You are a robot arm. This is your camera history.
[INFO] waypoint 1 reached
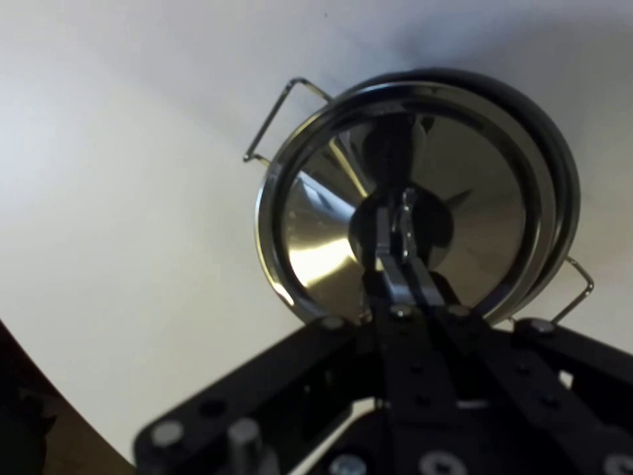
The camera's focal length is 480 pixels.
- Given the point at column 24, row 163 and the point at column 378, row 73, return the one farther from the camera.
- the point at column 24, row 163
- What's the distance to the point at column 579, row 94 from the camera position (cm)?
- 18.1 cm
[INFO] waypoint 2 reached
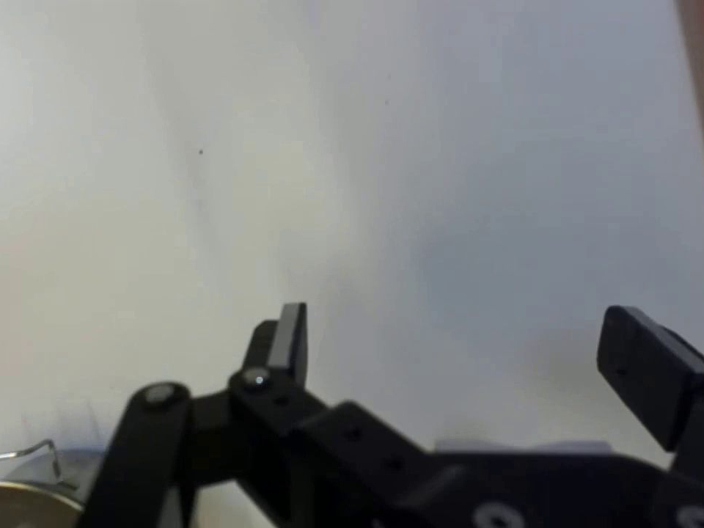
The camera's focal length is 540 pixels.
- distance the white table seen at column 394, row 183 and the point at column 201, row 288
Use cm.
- 9.1 cm
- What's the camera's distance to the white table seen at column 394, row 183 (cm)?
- 21.1 cm
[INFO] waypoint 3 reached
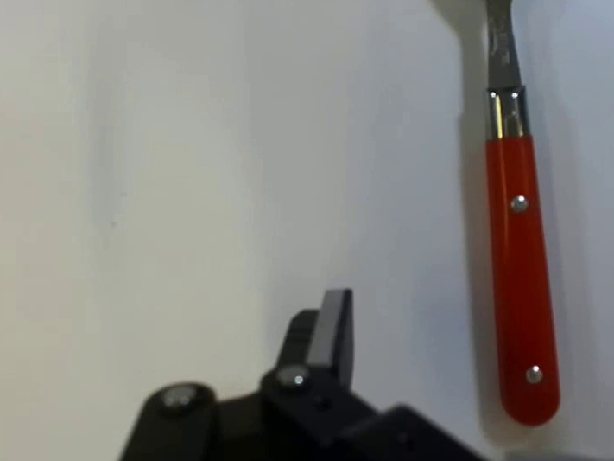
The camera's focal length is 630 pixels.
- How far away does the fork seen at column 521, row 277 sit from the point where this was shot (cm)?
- 18.0 cm
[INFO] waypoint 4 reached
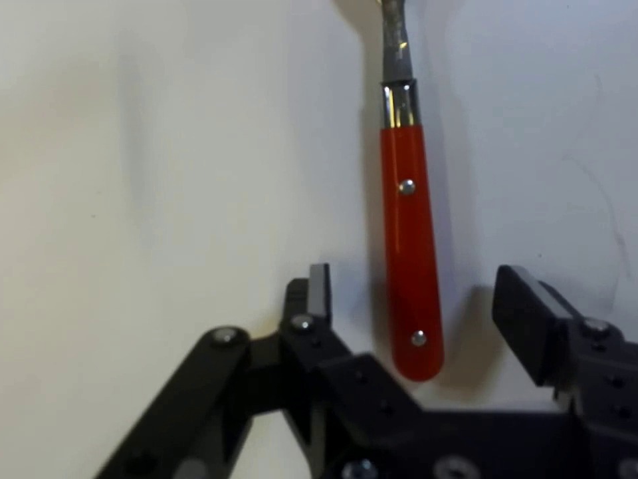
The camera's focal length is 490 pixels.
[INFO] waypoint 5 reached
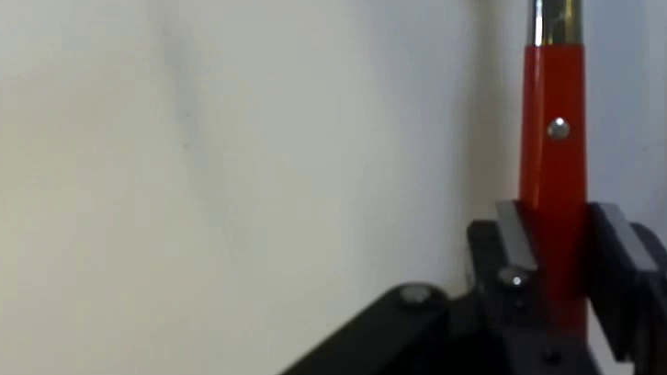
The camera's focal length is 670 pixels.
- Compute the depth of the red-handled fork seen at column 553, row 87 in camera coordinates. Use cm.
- 15.5 cm
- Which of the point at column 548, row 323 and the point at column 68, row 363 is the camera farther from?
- the point at column 68, row 363
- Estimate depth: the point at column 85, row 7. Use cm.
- 20.8 cm
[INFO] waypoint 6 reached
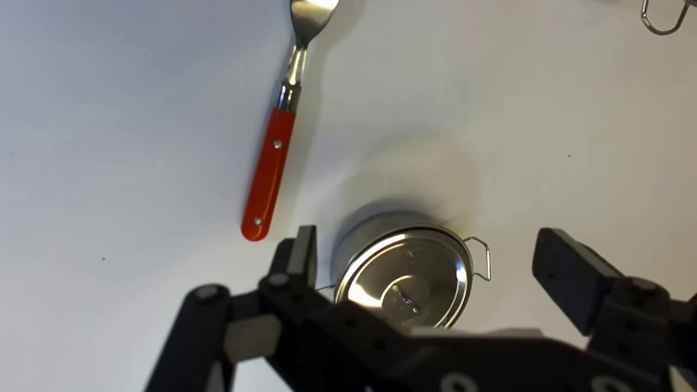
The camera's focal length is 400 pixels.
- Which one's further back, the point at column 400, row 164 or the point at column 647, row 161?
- the point at column 647, row 161
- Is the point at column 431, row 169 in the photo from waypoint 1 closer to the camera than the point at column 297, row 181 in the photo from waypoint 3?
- yes
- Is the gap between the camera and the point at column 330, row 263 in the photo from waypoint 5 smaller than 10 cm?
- no
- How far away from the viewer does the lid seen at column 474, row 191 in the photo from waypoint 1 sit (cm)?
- 17.4 cm
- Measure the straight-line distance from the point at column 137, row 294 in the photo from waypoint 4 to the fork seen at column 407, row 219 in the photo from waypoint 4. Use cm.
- 10.5 cm
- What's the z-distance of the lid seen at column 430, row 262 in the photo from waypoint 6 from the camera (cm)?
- 26.9 cm
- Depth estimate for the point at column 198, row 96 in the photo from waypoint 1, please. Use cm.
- 19.7 cm
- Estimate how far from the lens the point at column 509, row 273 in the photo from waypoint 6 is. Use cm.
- 35.6 cm
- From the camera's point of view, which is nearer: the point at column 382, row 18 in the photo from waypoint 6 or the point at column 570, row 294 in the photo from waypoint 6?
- the point at column 570, row 294 in the photo from waypoint 6
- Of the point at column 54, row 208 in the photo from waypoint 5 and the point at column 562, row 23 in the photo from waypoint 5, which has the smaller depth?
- the point at column 562, row 23 in the photo from waypoint 5
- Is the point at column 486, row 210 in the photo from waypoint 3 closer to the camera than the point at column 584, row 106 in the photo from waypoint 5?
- no
